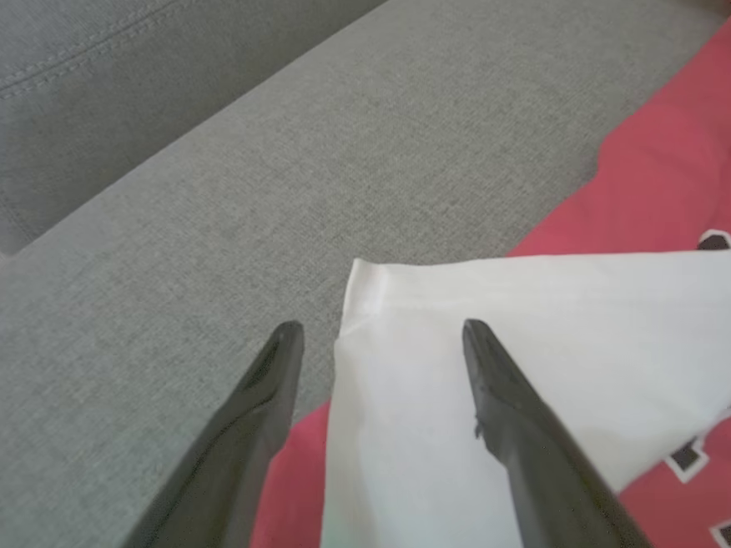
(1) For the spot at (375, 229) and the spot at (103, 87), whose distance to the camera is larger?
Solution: spot at (103, 87)
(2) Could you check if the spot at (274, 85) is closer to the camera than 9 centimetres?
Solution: No
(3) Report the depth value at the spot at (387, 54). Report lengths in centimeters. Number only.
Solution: 20.8
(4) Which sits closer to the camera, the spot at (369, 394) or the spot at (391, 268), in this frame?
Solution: spot at (369, 394)
